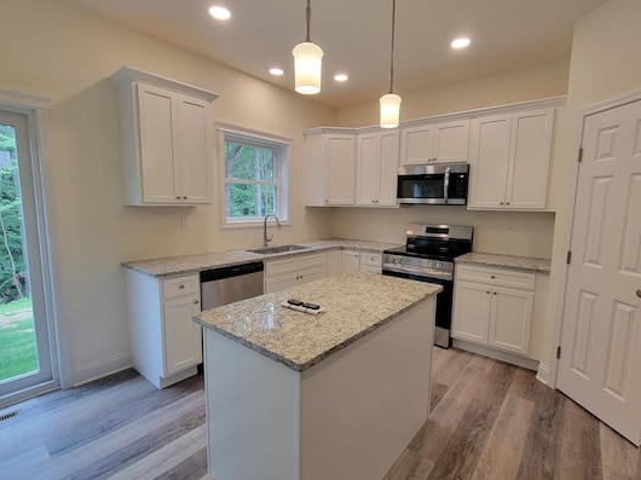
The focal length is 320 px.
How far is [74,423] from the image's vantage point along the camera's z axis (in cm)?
214

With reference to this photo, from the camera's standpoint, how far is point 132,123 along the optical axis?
2.57 metres

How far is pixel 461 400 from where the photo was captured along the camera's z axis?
93.1 inches

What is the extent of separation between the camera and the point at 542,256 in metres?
3.14

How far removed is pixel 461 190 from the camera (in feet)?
10.8

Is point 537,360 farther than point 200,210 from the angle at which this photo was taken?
No

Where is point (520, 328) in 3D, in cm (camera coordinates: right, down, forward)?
(177, 78, 277)

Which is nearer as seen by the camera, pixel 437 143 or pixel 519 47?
pixel 519 47

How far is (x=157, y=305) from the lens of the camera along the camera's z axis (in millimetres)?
2452

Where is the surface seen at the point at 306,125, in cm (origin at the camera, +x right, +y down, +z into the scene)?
(-18, -153, 432)

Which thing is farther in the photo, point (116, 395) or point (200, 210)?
point (200, 210)

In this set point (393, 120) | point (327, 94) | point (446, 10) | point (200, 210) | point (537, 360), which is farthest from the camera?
point (327, 94)

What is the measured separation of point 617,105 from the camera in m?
1.99

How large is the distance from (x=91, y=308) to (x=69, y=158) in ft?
3.83

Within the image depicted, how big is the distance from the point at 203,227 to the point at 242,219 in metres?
0.55

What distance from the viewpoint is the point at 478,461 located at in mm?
1791

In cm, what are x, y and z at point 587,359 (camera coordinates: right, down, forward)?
(189, 85, 220)

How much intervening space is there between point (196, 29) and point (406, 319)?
278cm

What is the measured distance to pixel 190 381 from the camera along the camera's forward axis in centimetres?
268

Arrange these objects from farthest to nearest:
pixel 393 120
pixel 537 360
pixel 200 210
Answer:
1. pixel 200 210
2. pixel 537 360
3. pixel 393 120

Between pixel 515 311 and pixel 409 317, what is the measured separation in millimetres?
1615

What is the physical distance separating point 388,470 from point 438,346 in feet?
5.84

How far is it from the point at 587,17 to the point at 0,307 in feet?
15.3
